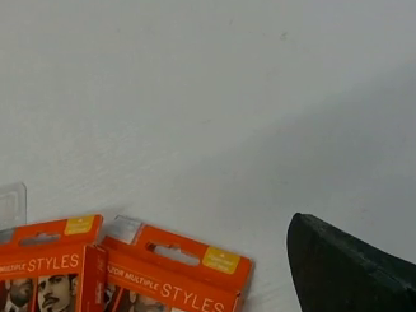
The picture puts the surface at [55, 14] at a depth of 16.9 inches.
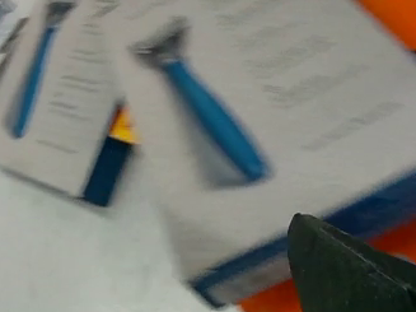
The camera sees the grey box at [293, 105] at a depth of 8.0 inches.
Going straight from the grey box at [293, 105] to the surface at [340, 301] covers 4.1 inches.
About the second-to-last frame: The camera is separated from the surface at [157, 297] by 11.7 inches.
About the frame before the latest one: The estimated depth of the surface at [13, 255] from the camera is 12.2 inches.
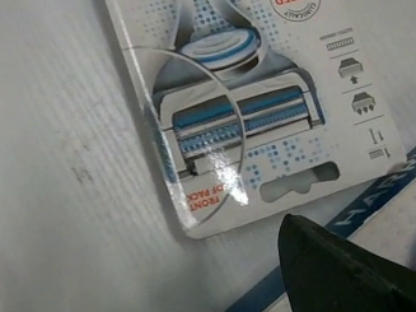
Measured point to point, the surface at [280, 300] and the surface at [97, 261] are 3.0 inches apart.
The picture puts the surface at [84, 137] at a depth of 8.6 inches.
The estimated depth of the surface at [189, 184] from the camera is 8.1 inches.
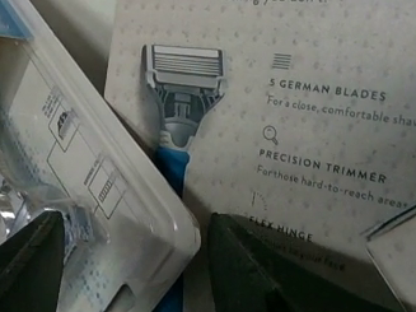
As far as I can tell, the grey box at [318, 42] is 5.3 inches from the camera.
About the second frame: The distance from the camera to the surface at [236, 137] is 8.0 inches.
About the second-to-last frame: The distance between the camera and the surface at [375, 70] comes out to 10.0 inches.
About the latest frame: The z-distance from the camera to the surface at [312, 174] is 5.4 inches.
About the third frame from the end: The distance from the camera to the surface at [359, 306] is 4.1 inches.
